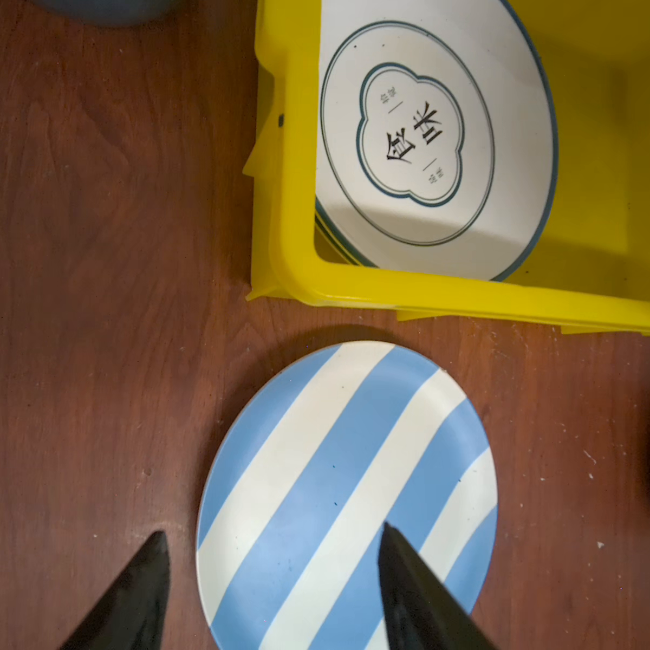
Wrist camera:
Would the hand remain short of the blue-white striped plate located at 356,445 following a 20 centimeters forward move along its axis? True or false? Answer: false
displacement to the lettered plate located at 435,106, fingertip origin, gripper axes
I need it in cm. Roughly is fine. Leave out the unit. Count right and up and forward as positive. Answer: 10, 11, 21
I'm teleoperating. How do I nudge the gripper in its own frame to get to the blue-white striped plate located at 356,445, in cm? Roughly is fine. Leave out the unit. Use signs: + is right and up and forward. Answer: 5, -7, 12
